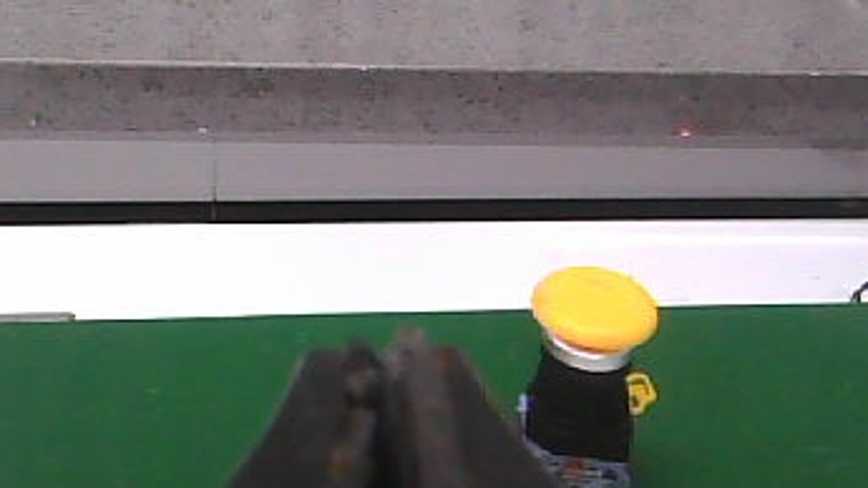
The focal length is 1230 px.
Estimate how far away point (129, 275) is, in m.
0.61
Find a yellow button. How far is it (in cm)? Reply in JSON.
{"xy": [592, 308], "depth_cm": 37.9}
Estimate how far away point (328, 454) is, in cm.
9.5
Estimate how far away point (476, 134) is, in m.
0.65
